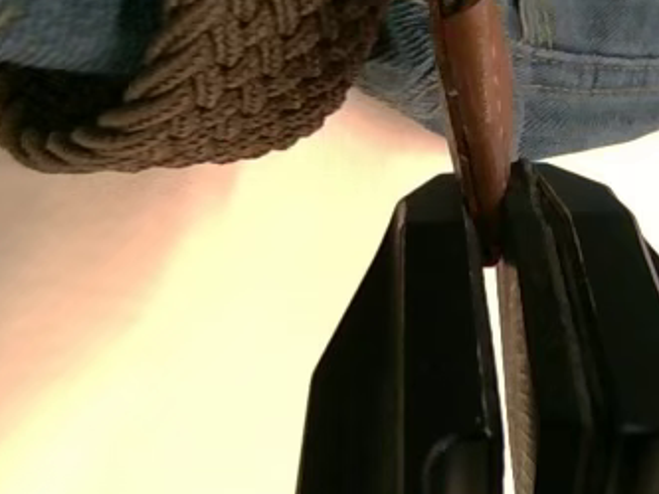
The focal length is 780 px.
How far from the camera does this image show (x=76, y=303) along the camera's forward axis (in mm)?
131

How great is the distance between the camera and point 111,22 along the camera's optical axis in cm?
9.3

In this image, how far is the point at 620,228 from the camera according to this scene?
7.4cm

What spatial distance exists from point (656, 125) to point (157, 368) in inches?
7.30

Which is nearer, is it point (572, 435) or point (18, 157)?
point (572, 435)

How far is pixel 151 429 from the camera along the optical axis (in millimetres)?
146

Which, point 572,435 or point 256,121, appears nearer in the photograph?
point 572,435

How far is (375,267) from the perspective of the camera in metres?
0.08

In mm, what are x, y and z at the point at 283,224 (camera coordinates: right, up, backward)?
(-9, 5, -159)

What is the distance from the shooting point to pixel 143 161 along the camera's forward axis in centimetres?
9.9

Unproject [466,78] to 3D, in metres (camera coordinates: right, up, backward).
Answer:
(0.014, 0.018, -0.079)

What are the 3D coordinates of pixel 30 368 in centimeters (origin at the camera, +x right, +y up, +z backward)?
(-4.5, -1.8, -12.8)

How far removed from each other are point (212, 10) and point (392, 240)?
0.03 meters

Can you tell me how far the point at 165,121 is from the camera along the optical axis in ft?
0.29

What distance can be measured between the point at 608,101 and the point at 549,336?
0.572 ft

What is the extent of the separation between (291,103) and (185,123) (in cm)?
1.2

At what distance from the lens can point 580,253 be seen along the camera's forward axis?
0.07m

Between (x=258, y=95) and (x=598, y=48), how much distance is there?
0.15 m

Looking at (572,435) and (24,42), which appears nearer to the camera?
(572,435)

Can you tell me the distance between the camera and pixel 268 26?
0.279 ft

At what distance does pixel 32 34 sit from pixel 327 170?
8.1 cm
